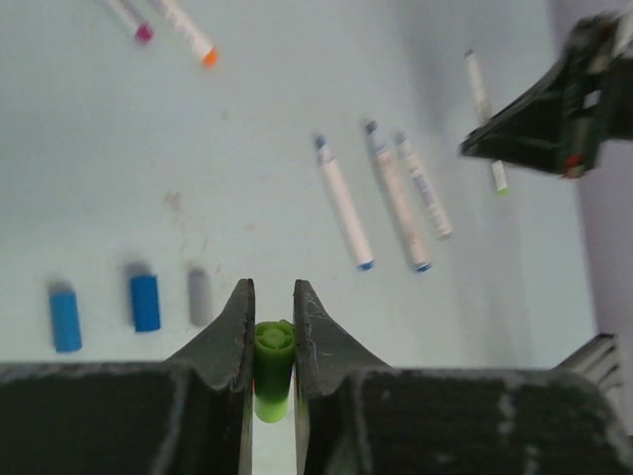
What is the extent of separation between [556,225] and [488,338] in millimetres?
222

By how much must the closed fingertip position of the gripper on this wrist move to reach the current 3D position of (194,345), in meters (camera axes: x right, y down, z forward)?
(-0.012, 0.005, -0.061)

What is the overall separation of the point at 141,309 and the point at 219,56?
173mm

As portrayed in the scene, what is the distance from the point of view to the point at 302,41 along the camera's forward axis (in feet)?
1.08

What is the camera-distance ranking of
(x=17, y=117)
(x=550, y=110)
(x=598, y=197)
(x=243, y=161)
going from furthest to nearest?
1. (x=598, y=197)
2. (x=550, y=110)
3. (x=243, y=161)
4. (x=17, y=117)

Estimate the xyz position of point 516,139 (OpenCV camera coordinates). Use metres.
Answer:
(0.157, -0.078, 0.348)

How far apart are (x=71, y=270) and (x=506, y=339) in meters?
0.45

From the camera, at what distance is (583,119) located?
0.998 ft

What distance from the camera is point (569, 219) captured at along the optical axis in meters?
0.62

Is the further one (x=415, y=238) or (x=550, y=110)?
(x=415, y=238)

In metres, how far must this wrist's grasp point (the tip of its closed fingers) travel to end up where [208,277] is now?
0.13

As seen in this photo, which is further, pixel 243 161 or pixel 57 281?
pixel 243 161

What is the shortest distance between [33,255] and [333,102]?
24.3cm

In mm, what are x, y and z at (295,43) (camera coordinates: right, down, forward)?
(-17, -149, 325)

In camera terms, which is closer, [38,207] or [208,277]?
[38,207]

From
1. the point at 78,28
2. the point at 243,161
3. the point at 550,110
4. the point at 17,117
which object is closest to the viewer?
the point at 17,117

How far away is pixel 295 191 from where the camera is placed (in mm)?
316

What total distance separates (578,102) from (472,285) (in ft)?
0.69

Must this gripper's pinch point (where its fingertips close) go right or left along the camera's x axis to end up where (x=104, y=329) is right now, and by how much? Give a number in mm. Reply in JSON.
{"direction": "left", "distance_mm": 103}

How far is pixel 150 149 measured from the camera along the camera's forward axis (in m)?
0.25

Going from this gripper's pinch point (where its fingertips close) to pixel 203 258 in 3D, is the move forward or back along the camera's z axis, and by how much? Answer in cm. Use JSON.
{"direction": "forward", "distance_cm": 11.7}

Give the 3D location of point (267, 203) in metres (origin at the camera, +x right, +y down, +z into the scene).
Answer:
(-0.035, -0.024, 0.300)

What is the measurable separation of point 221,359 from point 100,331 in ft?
0.59

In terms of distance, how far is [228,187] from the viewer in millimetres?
281

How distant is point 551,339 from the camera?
56.3 centimetres

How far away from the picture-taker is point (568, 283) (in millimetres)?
604

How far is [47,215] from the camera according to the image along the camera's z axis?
211 millimetres
